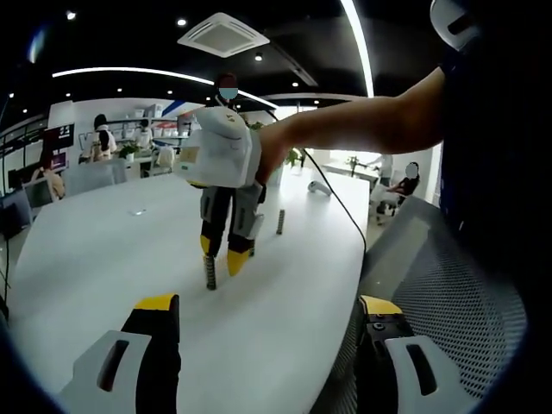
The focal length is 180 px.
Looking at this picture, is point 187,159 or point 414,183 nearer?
point 187,159

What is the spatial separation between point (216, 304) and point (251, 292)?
0.177 feet

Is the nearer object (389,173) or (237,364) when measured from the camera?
(237,364)

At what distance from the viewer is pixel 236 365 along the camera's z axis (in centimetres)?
13.8

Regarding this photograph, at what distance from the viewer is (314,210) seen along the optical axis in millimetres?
629

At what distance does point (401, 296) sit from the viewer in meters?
0.19

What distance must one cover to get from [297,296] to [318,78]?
191.43 inches

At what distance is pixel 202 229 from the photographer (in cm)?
24.3

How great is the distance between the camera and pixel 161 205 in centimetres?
53.2

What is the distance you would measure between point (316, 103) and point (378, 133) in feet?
18.83

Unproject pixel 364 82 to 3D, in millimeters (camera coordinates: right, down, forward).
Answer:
(2202, -3161, 3117)

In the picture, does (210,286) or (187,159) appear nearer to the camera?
(187,159)

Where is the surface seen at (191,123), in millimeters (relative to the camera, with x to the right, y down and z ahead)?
(-1861, -2083, 3551)

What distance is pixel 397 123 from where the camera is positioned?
19.0 centimetres

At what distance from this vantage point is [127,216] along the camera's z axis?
0.42m

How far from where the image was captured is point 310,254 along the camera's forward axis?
14.10 inches

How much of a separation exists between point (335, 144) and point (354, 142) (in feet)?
0.09
